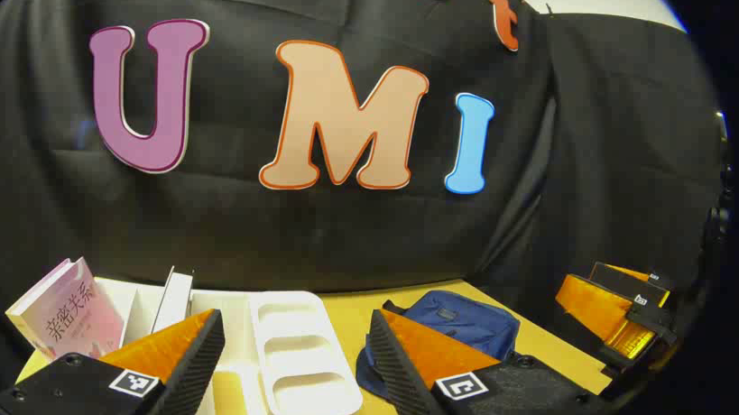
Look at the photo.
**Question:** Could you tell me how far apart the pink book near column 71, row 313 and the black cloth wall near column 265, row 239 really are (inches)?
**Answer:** 16.2

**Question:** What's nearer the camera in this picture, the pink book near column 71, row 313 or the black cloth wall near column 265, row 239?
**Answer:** pink book

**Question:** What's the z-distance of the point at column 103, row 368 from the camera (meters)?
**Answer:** 0.047

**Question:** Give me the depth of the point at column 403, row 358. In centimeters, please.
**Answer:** 10.0

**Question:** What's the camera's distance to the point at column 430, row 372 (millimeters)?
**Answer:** 89

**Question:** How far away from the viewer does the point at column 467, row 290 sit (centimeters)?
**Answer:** 89.9

